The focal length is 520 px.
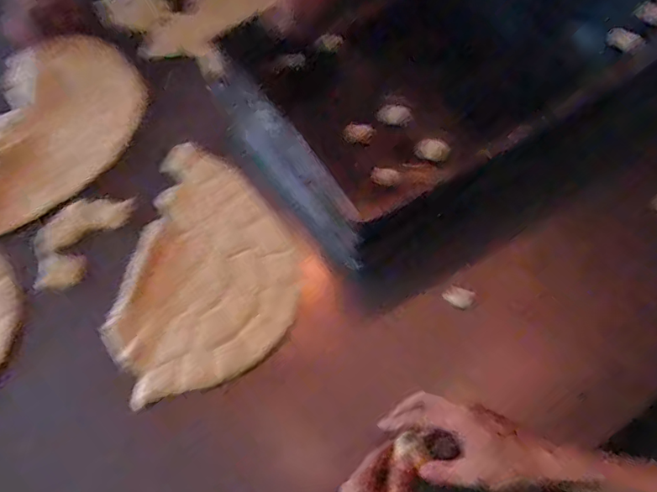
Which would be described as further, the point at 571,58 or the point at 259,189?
the point at 259,189

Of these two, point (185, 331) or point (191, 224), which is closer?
point (185, 331)

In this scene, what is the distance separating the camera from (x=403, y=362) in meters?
0.673

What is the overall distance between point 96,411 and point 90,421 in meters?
0.013

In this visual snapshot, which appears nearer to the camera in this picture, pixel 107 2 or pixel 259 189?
pixel 259 189

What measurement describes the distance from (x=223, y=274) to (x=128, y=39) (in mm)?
494

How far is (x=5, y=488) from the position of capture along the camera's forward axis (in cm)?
60.5

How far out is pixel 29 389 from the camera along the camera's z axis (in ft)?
2.097

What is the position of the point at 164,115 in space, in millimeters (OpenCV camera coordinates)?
(-261, -208, 832)

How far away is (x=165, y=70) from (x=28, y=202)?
30.4 centimetres

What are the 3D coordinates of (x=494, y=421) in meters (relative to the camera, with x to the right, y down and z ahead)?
(0.151, 0.161, 0.478)

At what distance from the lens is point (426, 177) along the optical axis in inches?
26.74

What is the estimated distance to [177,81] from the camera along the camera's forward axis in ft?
2.781

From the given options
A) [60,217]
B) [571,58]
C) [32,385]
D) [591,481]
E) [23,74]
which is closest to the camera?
[591,481]

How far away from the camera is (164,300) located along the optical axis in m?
0.680

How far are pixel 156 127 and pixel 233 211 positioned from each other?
0.704ft

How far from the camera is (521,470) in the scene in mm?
453

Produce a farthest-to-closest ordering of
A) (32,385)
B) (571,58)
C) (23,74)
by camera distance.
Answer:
(23,74) → (32,385) → (571,58)

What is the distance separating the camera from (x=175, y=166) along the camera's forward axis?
0.779 metres

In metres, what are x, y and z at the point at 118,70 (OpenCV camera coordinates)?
(-0.342, -0.286, 0.854)

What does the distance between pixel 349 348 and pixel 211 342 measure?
17.7cm

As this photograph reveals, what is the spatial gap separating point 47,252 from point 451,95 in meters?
0.582

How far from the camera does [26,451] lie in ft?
2.030
